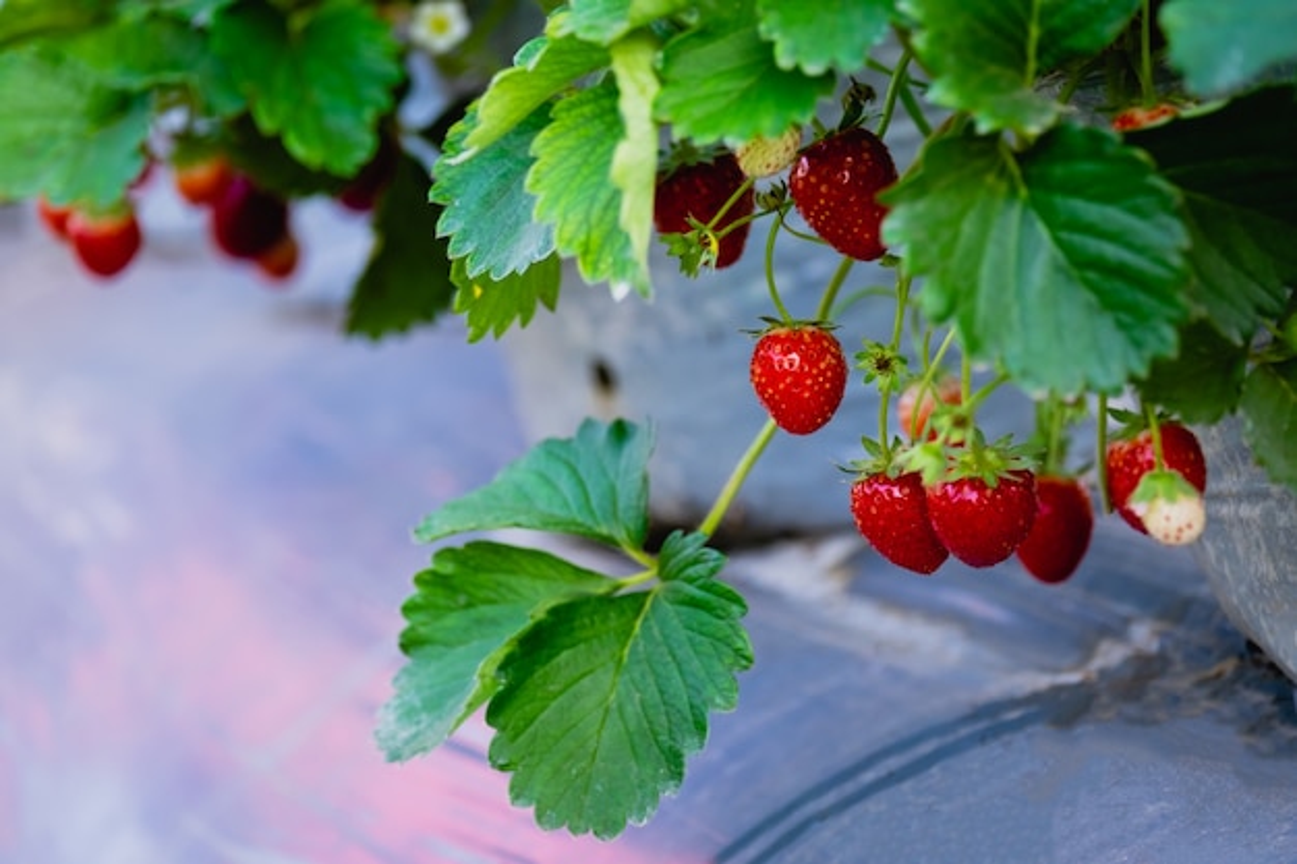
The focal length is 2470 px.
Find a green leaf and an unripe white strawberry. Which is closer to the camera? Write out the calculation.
Green leaf: at (620, 695), depth ≈ 67.2 cm
Unripe white strawberry: at (1169, 508), depth ≈ 59.8 cm
Comparison: 59.8 < 67.2
Closer: unripe white strawberry
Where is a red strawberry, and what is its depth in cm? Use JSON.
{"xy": [844, 191], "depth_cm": 62.0}
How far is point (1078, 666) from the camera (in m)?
0.822
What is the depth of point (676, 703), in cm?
66.5
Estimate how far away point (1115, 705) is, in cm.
76.7
